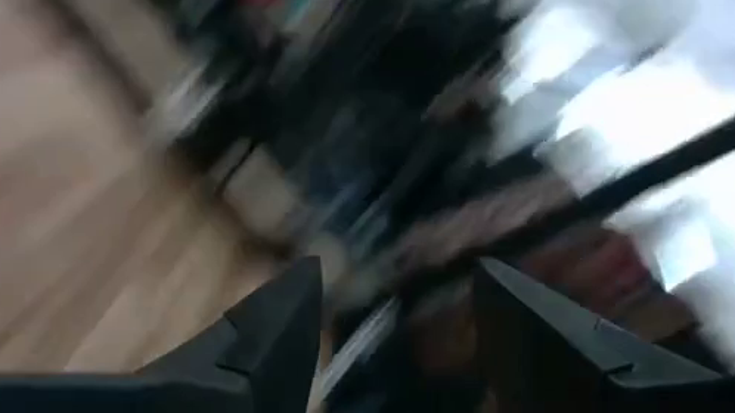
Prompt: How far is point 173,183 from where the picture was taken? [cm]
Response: 63.9 cm

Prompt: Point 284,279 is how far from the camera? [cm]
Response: 8.9 cm

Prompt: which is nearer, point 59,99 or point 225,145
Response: point 59,99

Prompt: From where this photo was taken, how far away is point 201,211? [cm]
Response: 67.0 cm

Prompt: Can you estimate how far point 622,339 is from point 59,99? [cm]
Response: 61.1 cm

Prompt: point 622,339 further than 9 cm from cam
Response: nope

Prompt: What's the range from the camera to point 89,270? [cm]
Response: 44.9 cm

